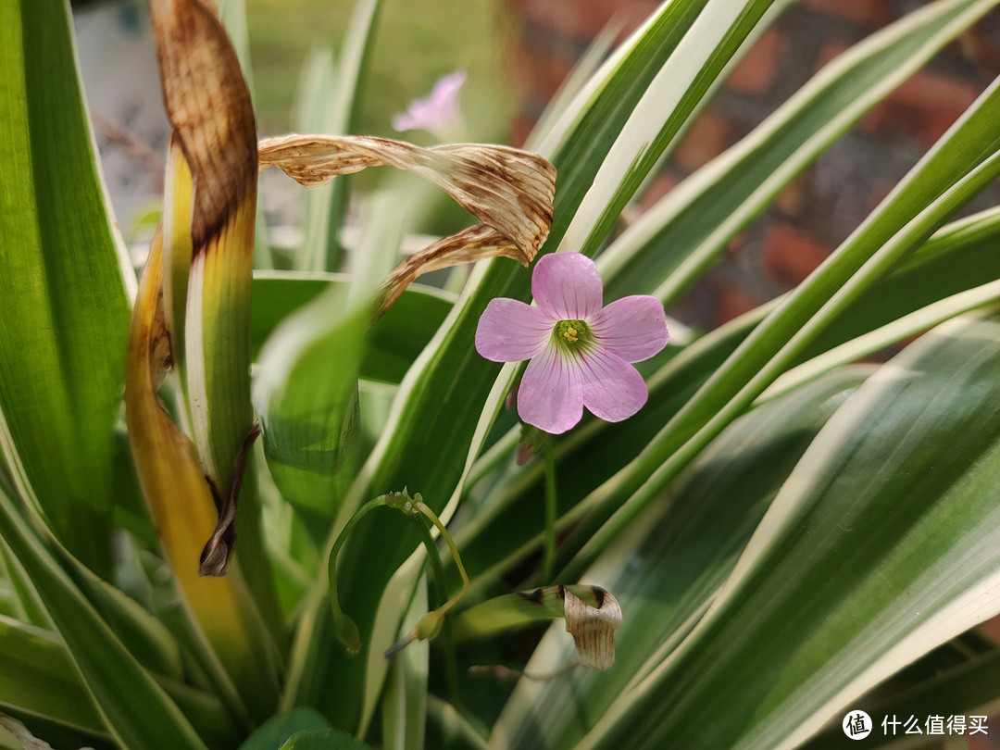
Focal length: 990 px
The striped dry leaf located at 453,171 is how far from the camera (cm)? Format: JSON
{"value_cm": 15}
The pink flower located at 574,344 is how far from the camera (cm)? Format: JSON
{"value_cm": 16}
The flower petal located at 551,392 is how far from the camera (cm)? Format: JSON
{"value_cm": 16}
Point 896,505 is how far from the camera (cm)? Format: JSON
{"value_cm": 18}
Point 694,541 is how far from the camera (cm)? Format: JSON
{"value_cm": 21}
